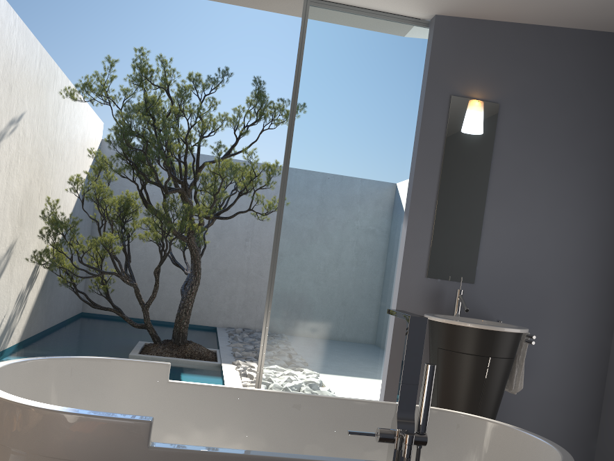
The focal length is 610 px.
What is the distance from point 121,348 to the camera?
709 cm

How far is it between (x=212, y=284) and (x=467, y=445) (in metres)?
7.72

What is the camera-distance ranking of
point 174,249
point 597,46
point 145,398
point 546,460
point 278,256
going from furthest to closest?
1. point 174,249
2. point 597,46
3. point 278,256
4. point 145,398
5. point 546,460

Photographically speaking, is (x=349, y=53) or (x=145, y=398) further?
(x=349, y=53)

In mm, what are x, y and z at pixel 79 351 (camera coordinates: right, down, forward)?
(-2473, 1309, 6528)

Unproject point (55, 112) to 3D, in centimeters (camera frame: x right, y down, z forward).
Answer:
(-279, -130, 687)

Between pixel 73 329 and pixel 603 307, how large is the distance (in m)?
6.35

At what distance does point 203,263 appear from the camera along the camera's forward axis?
9.95 metres

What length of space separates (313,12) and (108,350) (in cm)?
438

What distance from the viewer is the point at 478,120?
14.3 ft

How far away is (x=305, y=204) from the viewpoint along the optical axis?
4.31 meters

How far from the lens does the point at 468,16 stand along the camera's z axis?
4.40m

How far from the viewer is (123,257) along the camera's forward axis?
9.75m

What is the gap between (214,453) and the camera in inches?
65.5

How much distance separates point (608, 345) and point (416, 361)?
3.41 metres

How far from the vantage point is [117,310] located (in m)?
7.04

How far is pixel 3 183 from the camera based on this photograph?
541 centimetres

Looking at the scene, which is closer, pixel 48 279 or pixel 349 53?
pixel 349 53

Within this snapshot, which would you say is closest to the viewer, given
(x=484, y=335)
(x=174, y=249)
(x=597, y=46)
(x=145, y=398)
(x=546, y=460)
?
(x=546, y=460)

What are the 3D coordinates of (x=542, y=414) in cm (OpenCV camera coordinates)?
(172, 134, 443)

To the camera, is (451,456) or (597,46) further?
(597,46)

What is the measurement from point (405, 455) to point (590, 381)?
341 cm

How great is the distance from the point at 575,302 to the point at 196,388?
313cm
